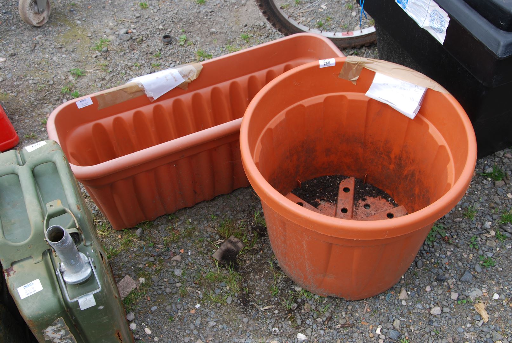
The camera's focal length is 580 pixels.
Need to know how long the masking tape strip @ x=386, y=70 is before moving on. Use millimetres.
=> 226 mm
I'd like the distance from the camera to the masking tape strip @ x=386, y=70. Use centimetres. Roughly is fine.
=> 122 cm
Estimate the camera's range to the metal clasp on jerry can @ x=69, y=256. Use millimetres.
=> 905 mm
